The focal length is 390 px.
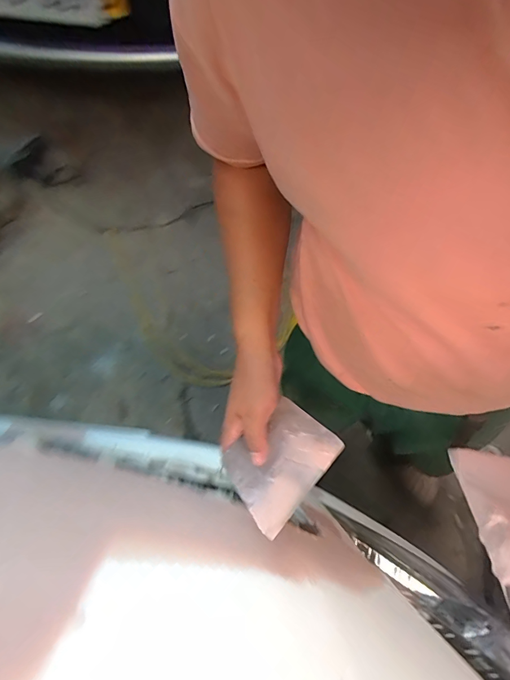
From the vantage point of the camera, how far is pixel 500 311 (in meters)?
0.290

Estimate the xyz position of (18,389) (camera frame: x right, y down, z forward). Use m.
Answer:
(-0.845, 0.178, 1.387)

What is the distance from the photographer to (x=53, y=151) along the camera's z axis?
1921 millimetres

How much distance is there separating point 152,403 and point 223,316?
44.5cm

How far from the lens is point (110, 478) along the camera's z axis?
20.00 inches

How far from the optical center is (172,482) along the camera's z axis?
521mm

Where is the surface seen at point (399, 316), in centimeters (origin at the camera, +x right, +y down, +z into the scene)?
(12.4, -2.0, 33.2)

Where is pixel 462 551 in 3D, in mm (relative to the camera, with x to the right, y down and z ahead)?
(678, 691, 1267)

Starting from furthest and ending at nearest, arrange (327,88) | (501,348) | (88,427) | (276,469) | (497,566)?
(88,427) → (276,469) → (501,348) → (327,88) → (497,566)

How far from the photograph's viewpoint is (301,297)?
17.73 inches

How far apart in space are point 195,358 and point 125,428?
2.233ft

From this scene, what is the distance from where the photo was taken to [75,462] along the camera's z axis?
515 mm

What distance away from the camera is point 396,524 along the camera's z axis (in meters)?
1.340

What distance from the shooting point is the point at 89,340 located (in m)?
1.549

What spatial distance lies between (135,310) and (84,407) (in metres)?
0.474

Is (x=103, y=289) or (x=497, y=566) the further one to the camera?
(x=103, y=289)

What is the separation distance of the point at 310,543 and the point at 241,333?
276 millimetres

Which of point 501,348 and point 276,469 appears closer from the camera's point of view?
point 501,348

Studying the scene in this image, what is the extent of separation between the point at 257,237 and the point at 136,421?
3.555ft

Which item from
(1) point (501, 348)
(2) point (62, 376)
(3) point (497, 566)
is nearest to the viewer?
(3) point (497, 566)

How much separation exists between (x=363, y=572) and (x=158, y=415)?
102.0 cm

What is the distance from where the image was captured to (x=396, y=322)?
0.339 m

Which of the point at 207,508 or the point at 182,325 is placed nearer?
the point at 207,508
